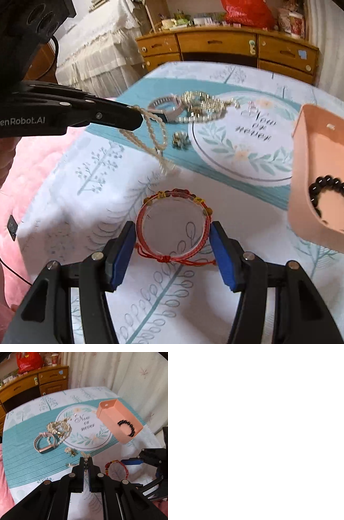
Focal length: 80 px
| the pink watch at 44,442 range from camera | 8.5 inches |
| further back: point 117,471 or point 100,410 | point 100,410 |
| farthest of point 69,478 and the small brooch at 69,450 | the small brooch at 69,450 |
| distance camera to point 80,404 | 13.0 inches |
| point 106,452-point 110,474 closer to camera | point 110,474 |
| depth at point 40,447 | 8.2 inches |
